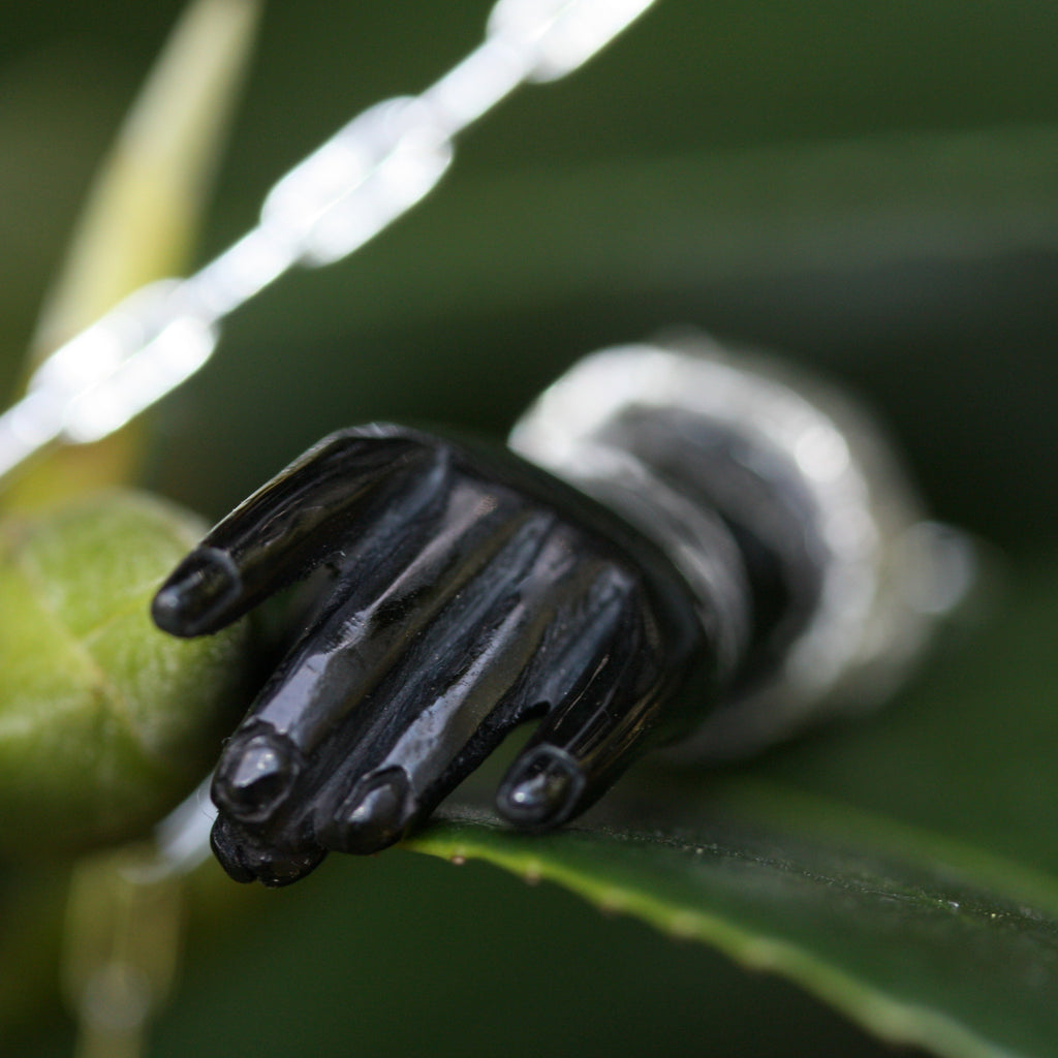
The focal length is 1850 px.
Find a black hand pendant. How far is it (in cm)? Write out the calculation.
Location: (550, 601)
Edge pixels: (227, 744), (905, 490)
Size in the image = √((905 - 227)² + (744 - 490)²) = 724 px
True size ≈ 1.7 cm
Depth = focal length · true size / size in the image = 1850 · 1.7 / 724 = 4.3 cm
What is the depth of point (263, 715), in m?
0.041
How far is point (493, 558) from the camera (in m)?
0.044
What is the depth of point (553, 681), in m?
0.042
